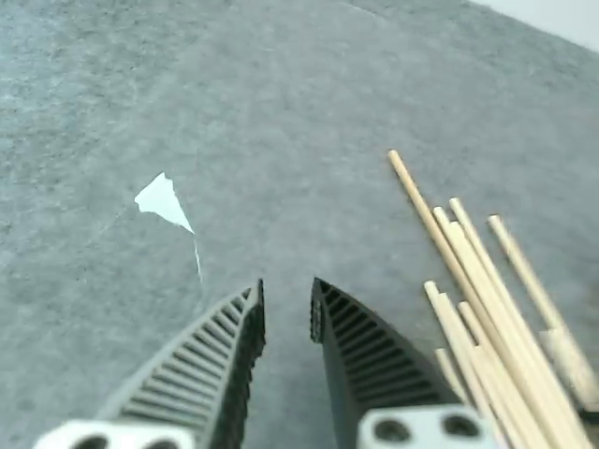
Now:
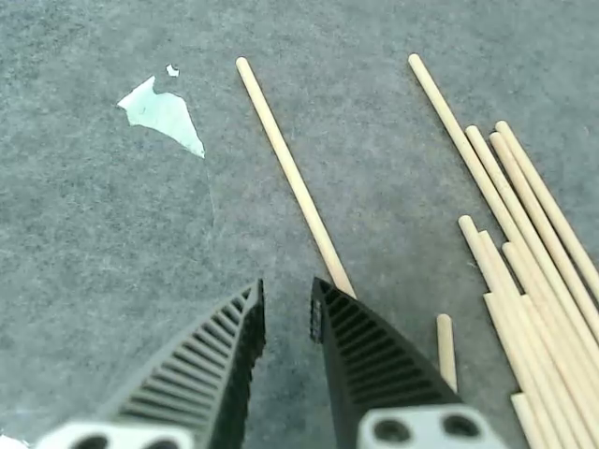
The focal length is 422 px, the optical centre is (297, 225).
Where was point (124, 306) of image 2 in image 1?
[127, 370]
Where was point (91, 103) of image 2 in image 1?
[102, 201]
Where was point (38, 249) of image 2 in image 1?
[57, 323]
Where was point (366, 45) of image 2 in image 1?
[326, 147]
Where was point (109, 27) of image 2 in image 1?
[117, 140]
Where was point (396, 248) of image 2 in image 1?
hidden
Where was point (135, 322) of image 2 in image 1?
hidden
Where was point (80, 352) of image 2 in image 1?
[89, 411]
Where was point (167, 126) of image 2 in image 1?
[164, 218]
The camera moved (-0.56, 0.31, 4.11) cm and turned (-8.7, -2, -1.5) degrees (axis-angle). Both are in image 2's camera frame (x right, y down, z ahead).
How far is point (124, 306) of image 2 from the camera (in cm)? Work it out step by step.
Match in image 1: (127, 370)
Lens distortion: small
Corrected for the turn = (127, 370) rotated by (8.7, 2, 1.5) degrees = (147, 296)
Shift in x = 147 - 124 = 23 px
Pixels from centre = 147 - 297 = -150 px
Depth = (focal length * move right - pixels from centre * move ahead) / shift = (422 * (-0.56) - (-150) * 4.11) / 23 = (-236.32 - (-616.5)) / 23 = 380.18 / 23 = 16.5 cm
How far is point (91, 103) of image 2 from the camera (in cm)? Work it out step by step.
Match in image 1: (102, 201)
Lens distortion: small
Corrected for the turn = (102, 201) rotated by (8.7, 2, 1.5) degrees = (117, 132)
Shift in y = 132 - 103 = 29 px
Pixels from centre = 132 - 225 = -93 px
Depth = (focal length * move down - pixels from centre * move ahead) / shift = (422 * 0.31 - (-93) * 4.11) / 29 = (130.82 - (-382.23)) / 29 = 513.05 / 29 = 17.7 cm
